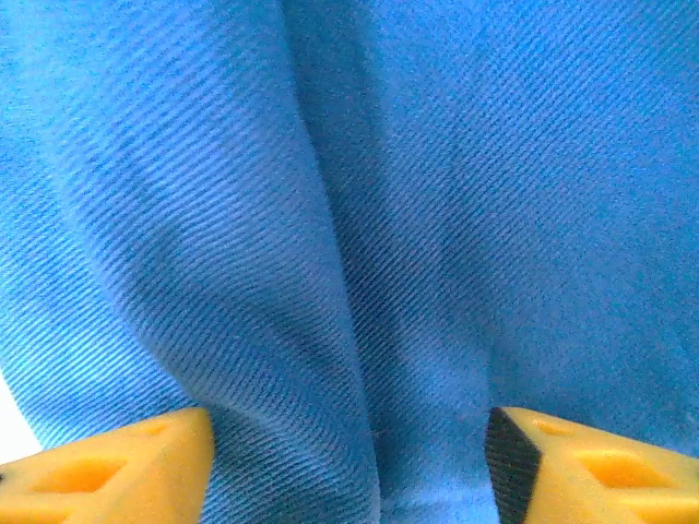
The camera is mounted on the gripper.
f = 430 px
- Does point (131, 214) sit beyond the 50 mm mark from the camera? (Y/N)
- Y
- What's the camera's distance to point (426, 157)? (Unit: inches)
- 3.5 in
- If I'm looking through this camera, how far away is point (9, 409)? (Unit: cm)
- 13.1 cm
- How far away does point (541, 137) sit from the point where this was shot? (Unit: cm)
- 8.8 cm
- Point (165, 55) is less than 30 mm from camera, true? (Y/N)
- N
